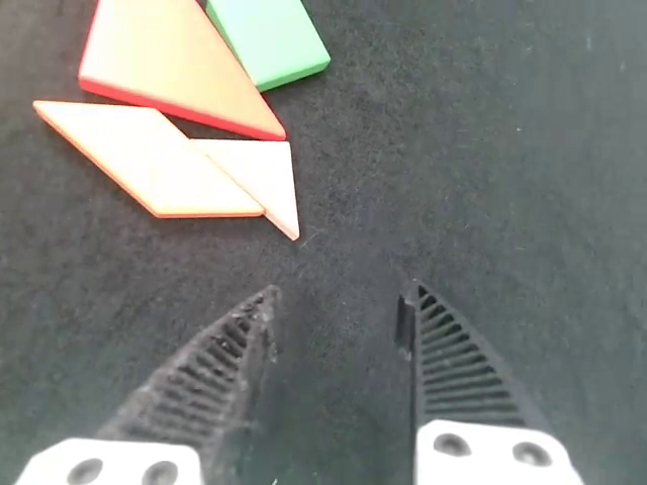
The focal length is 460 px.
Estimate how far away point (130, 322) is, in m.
0.14
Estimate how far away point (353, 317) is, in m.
0.16
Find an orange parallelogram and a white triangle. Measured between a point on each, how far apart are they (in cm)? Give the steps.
Orange parallelogram: at (147, 158), depth ≈ 14.0 cm
White triangle: at (257, 177), depth ≈ 15.3 cm
Gap in the image plane ≈ 3.2 cm
Depth gap = 15.3 − 14.0 = 1.3 cm
Distance = √(gap in the image plane² + depth gap²) = √(3.2² + 1.3²) = 3.5 cm
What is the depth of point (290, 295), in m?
0.15
